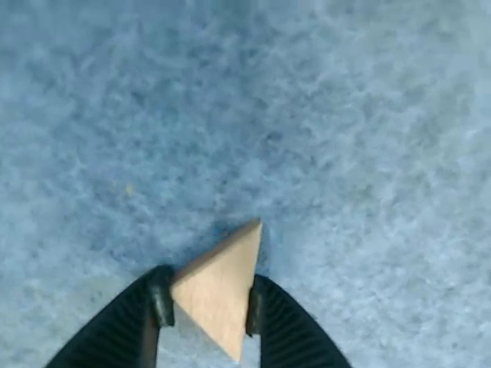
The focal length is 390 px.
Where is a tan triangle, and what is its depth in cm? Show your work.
Pixel: (210, 288)
Endpoints: (175, 278), (248, 290)
Size in the image = √((248 − 175)² + (290 − 278)²) = 74 px
Physical size ≈ 2.1 cm
Depth = focal length × physical size / size in the image = 390 × 2.1 / 74 = 11.1 cm
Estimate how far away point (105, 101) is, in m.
0.097
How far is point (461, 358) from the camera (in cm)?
13.0
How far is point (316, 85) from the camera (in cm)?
9.5
